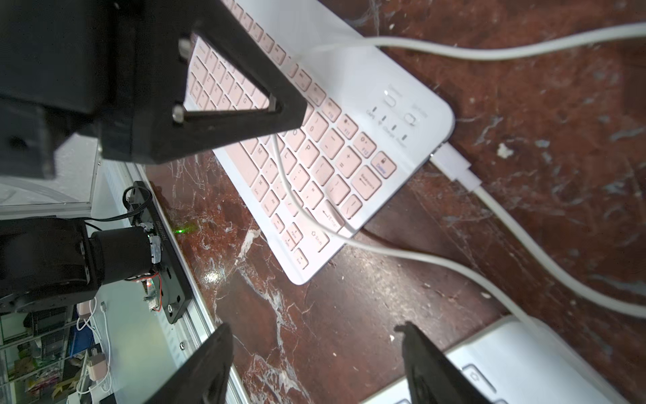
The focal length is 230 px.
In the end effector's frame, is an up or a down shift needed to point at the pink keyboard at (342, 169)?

up

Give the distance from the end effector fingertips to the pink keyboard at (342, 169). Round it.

9 centimeters

